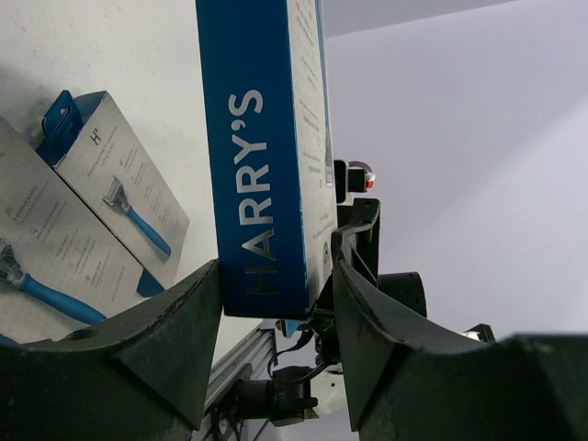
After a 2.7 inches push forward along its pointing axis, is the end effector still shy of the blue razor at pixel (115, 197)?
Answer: yes
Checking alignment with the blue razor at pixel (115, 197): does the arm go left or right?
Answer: left
